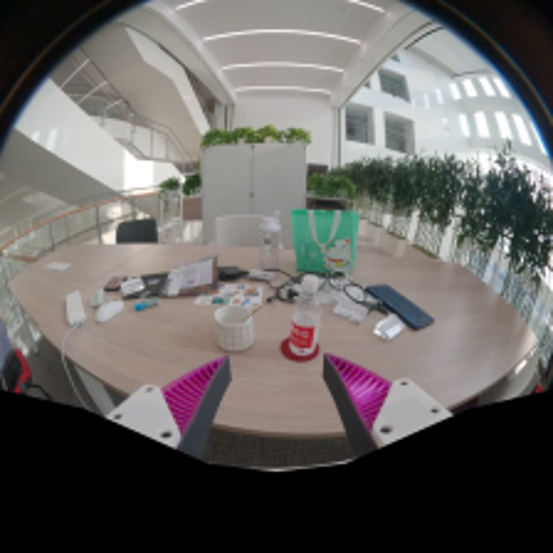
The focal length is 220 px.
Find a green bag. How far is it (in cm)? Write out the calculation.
Position in the image: (324, 240)
Edges: (295, 243), (354, 243)
Size in the image = 354 − 295 = 59 px
Actual size ≈ 23.1 cm
Depth = focal length × actual size / size in the image = 220 × 23.1 / 59 = 86.1 cm
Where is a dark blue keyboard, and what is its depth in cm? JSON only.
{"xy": [406, 309], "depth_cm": 60.1}
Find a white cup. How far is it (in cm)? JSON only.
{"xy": [238, 334], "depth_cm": 42.9}
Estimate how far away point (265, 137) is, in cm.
265.2
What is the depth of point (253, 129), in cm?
262.0
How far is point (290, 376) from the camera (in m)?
0.393
